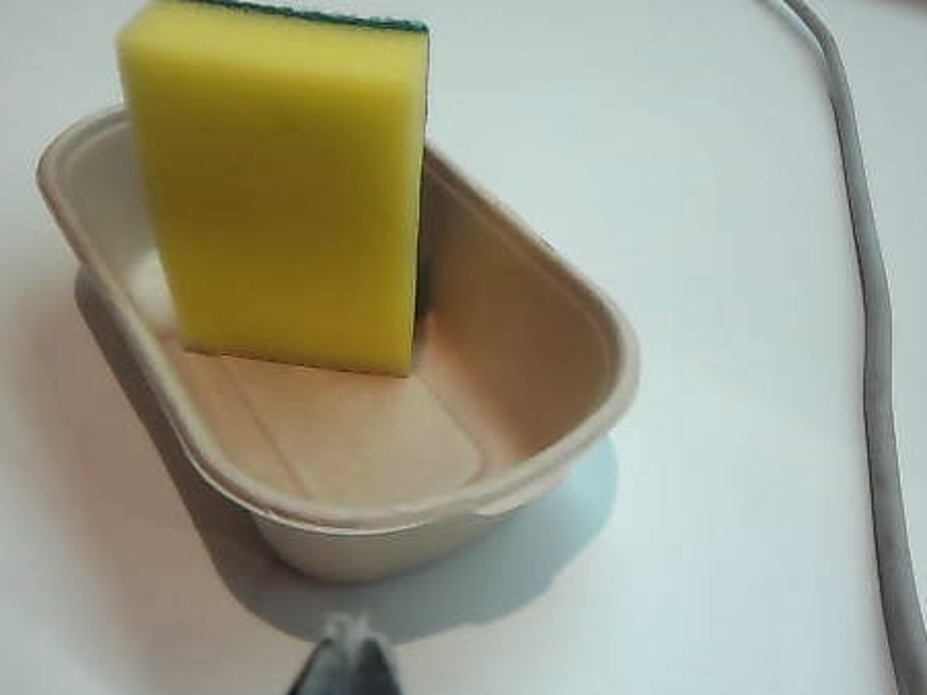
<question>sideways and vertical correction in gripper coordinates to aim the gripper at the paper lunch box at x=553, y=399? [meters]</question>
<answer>It's 0.040 meters to the right and 0.077 meters down.</answer>
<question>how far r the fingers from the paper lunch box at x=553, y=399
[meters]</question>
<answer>Looks like 0.166 meters.</answer>
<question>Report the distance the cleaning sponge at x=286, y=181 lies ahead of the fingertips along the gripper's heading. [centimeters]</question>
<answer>Something like 14.7 centimeters.</answer>
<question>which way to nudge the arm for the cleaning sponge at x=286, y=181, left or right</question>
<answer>left</answer>
